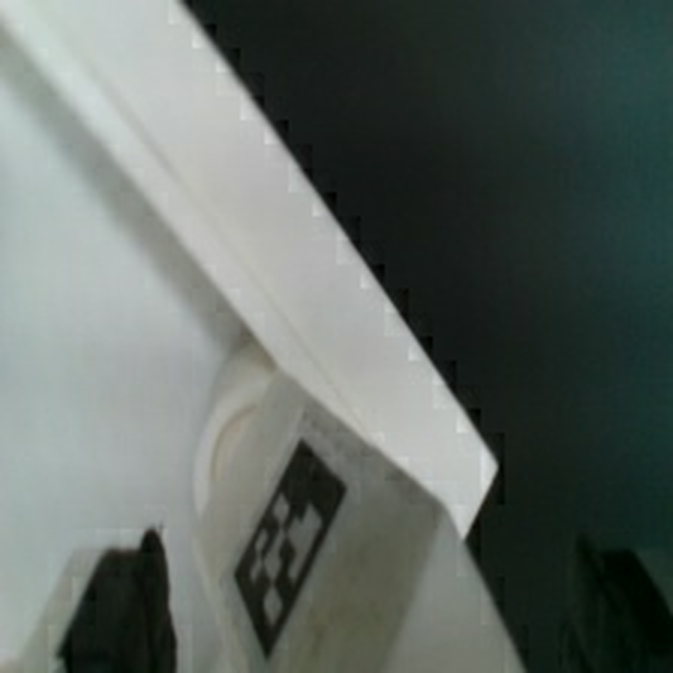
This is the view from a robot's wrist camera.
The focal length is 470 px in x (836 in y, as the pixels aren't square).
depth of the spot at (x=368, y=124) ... 153 mm
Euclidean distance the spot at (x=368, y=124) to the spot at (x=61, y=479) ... 119 mm
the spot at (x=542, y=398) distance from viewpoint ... 174 mm
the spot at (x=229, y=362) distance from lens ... 157 mm
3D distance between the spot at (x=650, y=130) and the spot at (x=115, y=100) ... 170 mm
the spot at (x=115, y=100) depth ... 119 mm
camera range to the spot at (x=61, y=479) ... 155 mm
